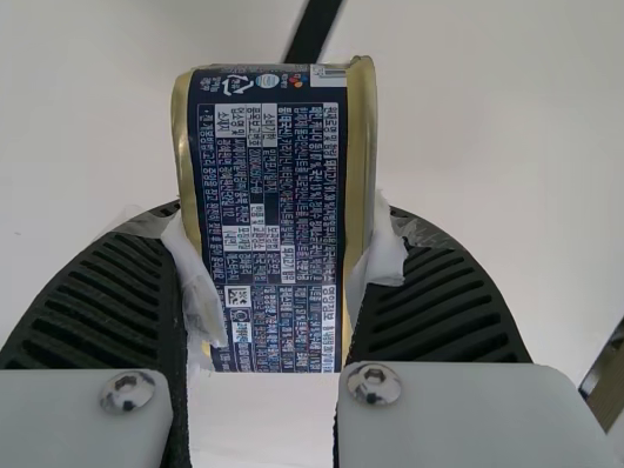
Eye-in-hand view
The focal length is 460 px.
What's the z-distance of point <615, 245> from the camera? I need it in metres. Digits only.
0.348
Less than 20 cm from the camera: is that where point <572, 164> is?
No.
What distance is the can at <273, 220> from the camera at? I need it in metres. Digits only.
0.103
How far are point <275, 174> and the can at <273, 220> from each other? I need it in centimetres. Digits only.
1.0
